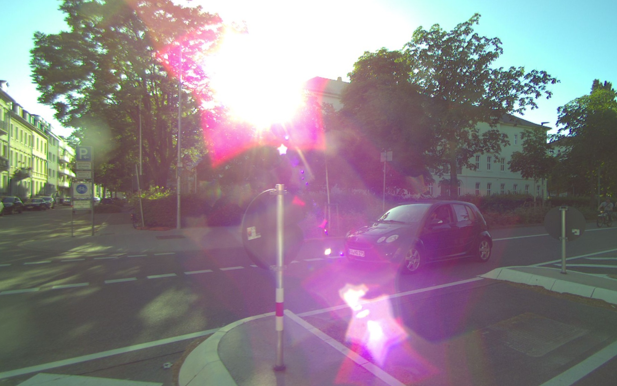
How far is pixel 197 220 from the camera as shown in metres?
16.2

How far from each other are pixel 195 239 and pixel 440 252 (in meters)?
7.92

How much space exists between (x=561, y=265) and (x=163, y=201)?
1450cm

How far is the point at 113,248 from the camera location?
9.98m

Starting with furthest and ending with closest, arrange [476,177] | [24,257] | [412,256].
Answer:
[476,177] > [24,257] > [412,256]

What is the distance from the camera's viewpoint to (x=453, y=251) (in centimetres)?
755

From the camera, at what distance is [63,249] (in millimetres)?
9747

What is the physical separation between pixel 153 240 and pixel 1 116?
44185 mm

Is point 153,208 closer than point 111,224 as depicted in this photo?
Yes

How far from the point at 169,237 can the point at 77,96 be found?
512 inches

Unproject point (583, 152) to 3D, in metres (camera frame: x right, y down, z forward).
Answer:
(21.07, -3.00, 25.75)

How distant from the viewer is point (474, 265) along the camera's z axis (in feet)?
23.4

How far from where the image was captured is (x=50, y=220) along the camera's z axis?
21.5 metres

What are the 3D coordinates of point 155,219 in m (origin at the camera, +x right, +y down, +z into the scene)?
(-6.88, 1.14, 15.33)

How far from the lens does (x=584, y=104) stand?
26575mm

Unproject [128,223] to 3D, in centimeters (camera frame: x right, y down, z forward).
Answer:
(-899, 147, 1694)

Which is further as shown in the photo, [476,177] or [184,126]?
[476,177]

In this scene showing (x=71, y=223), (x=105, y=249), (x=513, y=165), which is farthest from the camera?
(x=513, y=165)

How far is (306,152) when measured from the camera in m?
13.6

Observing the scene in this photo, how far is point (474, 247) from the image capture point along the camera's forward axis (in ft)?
26.0

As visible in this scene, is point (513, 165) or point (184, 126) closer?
point (184, 126)

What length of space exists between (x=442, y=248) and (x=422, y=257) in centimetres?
59

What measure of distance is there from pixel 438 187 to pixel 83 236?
44.5 metres
